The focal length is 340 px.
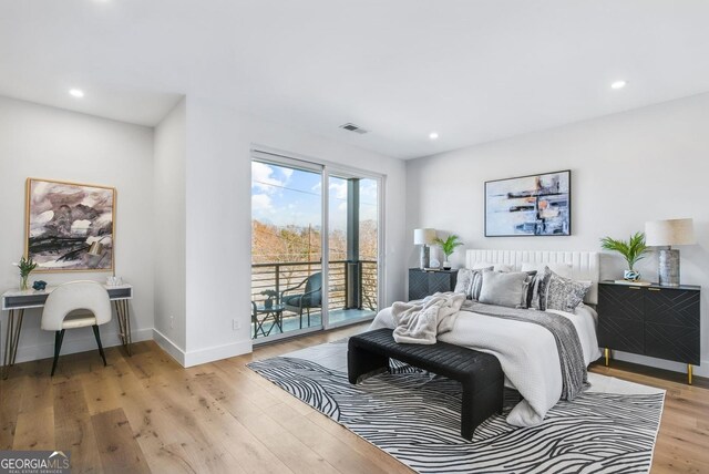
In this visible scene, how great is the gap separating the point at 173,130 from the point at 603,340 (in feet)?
16.2

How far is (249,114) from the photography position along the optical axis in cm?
382

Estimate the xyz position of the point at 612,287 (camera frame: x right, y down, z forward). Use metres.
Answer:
(2.55, 0.50, 3.40)

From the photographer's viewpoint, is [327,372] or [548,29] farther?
[327,372]

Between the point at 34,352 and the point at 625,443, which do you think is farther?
the point at 34,352

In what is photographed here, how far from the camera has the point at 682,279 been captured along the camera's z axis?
3309 millimetres

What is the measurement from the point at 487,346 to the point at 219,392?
2142mm

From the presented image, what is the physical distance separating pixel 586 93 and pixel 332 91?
7.84ft

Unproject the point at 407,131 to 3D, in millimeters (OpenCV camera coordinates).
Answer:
(664, -1336, 4340)

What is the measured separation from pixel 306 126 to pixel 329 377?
2.86 meters

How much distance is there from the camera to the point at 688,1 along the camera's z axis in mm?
2027

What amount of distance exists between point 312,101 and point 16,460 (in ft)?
11.0

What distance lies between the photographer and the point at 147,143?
168 inches

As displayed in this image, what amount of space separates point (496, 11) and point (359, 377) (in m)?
2.87

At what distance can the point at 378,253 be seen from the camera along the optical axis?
547 cm

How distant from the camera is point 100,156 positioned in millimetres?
3936

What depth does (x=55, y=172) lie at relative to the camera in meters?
3.67

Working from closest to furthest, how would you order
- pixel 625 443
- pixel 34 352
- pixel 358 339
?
pixel 625 443 → pixel 358 339 → pixel 34 352

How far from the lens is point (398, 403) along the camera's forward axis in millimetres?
2605

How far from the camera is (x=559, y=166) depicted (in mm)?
4086

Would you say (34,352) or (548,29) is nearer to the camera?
(548,29)

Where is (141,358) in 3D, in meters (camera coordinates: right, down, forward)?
(-2.23, 1.27, 3.59)

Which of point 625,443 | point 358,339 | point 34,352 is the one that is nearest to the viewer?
point 625,443
